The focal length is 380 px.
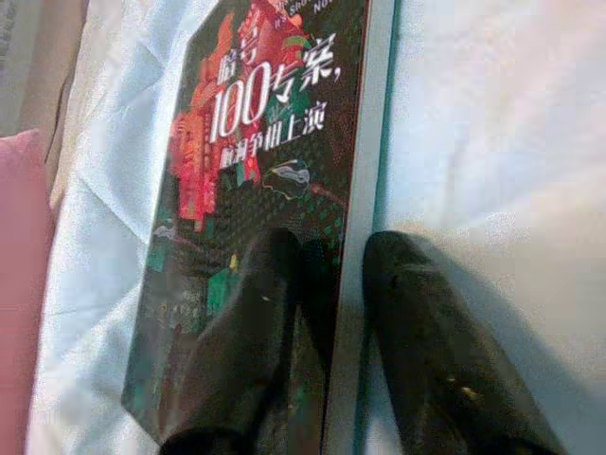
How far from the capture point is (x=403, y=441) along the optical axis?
0.225 ft

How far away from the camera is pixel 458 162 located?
9.2 cm

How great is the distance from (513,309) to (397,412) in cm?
3.1

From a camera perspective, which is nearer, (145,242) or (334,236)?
(334,236)

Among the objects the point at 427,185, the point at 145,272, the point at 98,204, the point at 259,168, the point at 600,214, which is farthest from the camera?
the point at 98,204

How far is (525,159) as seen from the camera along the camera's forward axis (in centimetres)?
8.1

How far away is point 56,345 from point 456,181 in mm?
232

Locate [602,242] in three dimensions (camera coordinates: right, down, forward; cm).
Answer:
(5.5, 0.3, 7.0)

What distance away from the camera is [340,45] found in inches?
4.27

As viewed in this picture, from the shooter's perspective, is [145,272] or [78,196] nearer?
[145,272]

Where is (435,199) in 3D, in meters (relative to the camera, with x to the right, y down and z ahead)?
(0.033, -0.006, 0.095)

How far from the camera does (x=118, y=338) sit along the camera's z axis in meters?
0.201

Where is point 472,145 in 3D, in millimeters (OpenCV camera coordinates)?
(40, -19, 91)

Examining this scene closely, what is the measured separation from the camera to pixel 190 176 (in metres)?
0.177

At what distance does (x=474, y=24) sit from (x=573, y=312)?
0.232ft

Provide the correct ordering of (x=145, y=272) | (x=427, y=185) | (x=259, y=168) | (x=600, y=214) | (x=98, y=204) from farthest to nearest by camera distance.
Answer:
(x=98, y=204) → (x=145, y=272) → (x=259, y=168) → (x=427, y=185) → (x=600, y=214)

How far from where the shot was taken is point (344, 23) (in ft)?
0.357

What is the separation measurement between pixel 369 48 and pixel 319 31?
0.023 metres

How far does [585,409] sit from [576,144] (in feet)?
0.160

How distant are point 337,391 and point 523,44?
8.9 cm

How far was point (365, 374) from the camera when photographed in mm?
95

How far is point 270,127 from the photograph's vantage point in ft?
0.432

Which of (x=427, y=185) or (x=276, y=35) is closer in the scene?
(x=427, y=185)
